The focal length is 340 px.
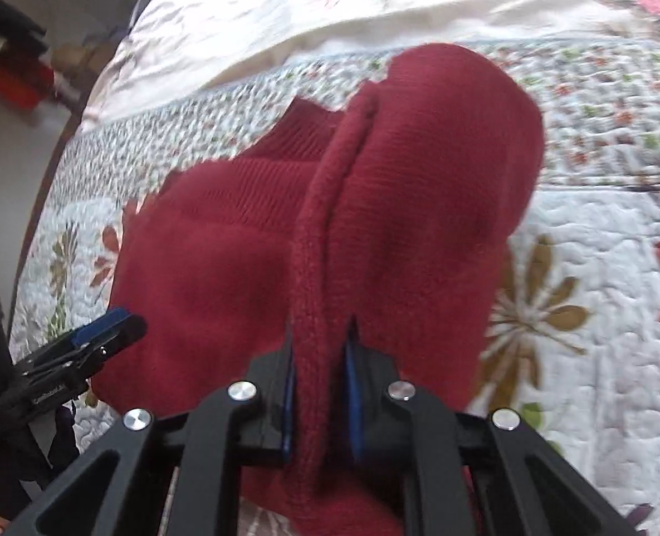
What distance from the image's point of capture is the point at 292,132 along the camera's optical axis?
294 mm

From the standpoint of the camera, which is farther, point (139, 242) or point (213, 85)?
point (213, 85)

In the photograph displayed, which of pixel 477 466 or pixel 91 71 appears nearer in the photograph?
pixel 477 466

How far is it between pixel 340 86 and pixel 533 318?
0.272m

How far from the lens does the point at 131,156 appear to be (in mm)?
437

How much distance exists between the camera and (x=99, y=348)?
0.182 meters

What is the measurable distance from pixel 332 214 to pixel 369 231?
0.012 metres

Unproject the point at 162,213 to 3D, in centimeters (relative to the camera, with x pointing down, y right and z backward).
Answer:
(-5.7, -18.0, -33.4)

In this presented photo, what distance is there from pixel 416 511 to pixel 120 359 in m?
0.330

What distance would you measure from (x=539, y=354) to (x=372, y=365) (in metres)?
0.164

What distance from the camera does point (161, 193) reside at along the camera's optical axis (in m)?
0.344

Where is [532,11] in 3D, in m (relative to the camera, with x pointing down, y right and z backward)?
(-0.265, 0.219, -0.237)

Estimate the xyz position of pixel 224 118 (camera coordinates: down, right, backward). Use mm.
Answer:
(-182, -130, -379)

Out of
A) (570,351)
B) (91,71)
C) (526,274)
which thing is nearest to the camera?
(570,351)

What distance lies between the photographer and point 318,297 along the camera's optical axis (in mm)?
91

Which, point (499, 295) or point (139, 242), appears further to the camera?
point (139, 242)

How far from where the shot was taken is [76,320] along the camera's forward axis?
0.369 metres

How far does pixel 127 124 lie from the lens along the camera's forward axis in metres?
0.472

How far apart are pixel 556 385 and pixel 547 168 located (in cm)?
15.8

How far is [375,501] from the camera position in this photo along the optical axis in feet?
0.282

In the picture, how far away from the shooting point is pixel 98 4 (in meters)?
1.386

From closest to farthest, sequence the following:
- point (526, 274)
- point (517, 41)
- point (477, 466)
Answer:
point (477, 466) < point (526, 274) < point (517, 41)

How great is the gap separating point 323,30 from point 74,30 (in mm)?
2450
